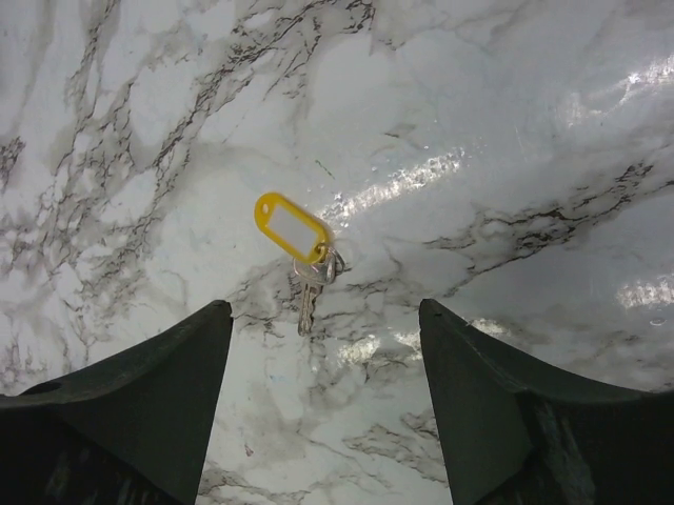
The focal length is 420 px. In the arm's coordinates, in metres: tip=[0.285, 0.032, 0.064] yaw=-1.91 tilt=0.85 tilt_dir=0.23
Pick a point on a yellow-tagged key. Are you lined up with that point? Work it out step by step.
Yellow-tagged key: at (284, 221)
Where the gripper would land, going straight down: (384, 278)
Gap right in the image: about -0.053 m
Gap up in the image: about 0.025 m
Image right, in the arm's axes = (cos(yaw), sin(yaw)) = (cos(-1.91), sin(-1.91)) = (-0.333, -0.943)
Image up, in the arm's axes = (-sin(yaw), cos(yaw)) = (0.943, -0.333)
Move = gap right * image right + gap up * image up = -0.053 * (-0.333, -0.943) + 0.025 * (0.943, -0.333) = (0.041, 0.042) m
New position = tip + move = (0.285, 0.032) + (0.041, 0.042) = (0.326, 0.074) m
Distance to move = sqrt(0.041^2 + 0.042^2) = 0.059 m
Lined up (within 0.02 m)? 0.059 >= 0.02, so no
